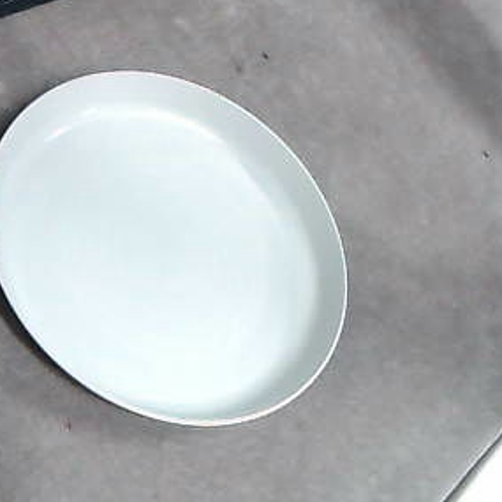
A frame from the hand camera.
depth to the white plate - 39.7 cm
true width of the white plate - 18.7 cm
